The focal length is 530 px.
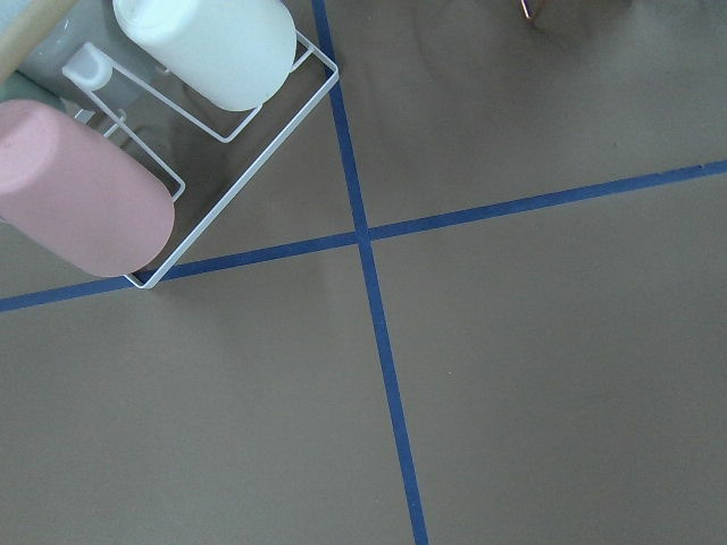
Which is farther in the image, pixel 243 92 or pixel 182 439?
pixel 182 439

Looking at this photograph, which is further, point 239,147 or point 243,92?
point 239,147

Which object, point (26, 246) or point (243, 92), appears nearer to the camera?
point (243, 92)

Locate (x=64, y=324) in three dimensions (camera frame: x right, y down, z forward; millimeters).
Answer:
(-229, 37, 404)

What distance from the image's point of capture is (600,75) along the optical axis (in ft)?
1.331

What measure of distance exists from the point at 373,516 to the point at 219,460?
0.397 feet

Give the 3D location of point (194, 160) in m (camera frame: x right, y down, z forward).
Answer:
(-0.131, -0.089, 0.409)

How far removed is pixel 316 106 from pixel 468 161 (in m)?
0.125

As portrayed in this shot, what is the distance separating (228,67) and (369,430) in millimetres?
264

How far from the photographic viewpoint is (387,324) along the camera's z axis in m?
0.398

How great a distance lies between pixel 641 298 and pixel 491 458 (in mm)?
164

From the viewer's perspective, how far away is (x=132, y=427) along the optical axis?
397 millimetres

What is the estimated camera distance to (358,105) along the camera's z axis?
40.9 cm

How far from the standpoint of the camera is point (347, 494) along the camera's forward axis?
0.391 metres

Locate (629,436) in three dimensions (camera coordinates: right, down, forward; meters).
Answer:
(0.196, 0.119, 0.388)

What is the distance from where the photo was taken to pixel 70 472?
396mm

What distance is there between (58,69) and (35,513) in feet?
1.058

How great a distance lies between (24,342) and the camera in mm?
403

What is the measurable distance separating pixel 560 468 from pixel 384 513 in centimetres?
13.4

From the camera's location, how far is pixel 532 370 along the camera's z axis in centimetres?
39.3

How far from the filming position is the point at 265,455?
0.394 m
